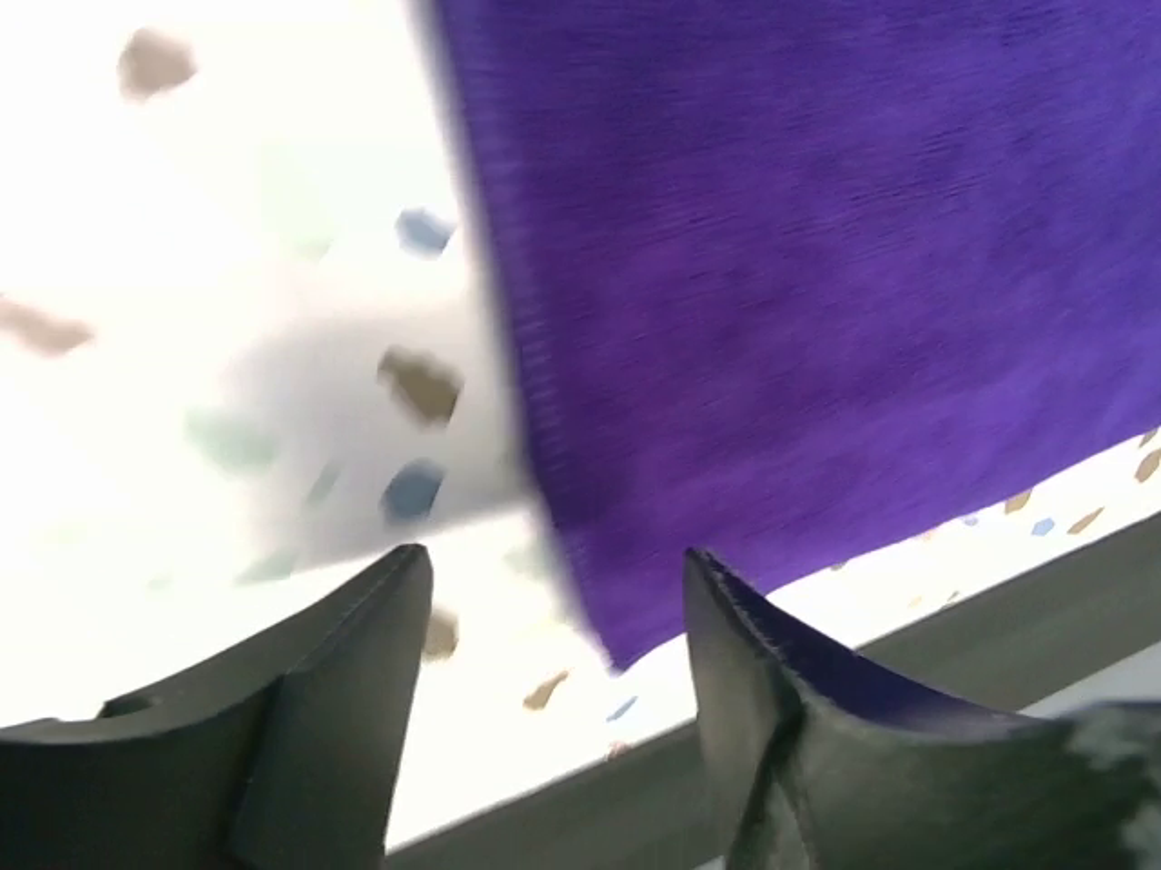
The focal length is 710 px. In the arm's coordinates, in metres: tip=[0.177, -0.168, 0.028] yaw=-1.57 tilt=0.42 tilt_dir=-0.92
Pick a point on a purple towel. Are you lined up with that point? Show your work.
Purple towel: pixel (828, 249)
Spot straight below the gripper: (527, 501)
Error right in the picture ~ 0.066 m
Error up in the picture ~ 0.054 m
Picture right, in the arm's axes = (cos(yaw), sin(yaw)) = (cos(-1.57), sin(-1.57)) = (0.001, -1.000)
Picture up, in the arm's axes = (-sin(yaw), cos(yaw)) = (1.000, 0.001)
Move = error right * picture right + error up * picture up = 0.066 * (0.001, -1.000) + 0.054 * (1.000, 0.001) = (0.054, -0.066) m
New position = tip + move = (0.177, -0.168) + (0.054, -0.066) = (0.231, -0.234) m
Length of the move = sqrt(0.054**2 + (-0.066)**2) = 0.085 m
Lined up (within 0.02 m)? 0.085 >= 0.02, so no
